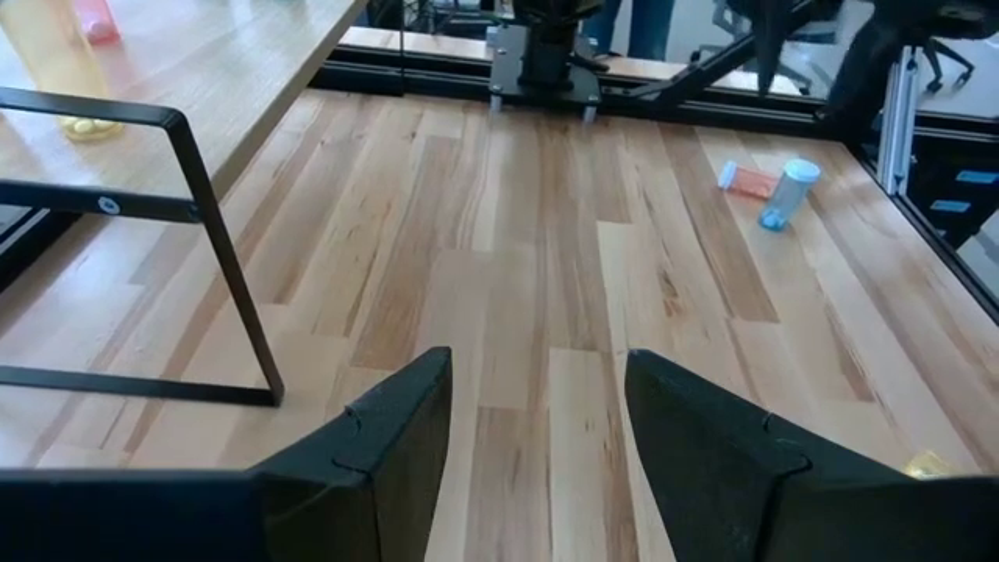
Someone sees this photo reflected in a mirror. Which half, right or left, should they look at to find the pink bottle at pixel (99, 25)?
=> right
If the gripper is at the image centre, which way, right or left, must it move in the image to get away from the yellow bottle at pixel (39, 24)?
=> right
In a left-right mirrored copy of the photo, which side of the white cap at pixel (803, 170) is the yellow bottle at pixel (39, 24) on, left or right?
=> right
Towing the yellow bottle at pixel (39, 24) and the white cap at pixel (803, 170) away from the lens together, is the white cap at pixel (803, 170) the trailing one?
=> no
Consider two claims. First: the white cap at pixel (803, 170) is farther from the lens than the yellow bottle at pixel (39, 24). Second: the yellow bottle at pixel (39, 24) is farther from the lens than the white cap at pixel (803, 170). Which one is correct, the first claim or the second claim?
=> the first claim
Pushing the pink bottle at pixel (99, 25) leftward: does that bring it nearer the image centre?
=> no
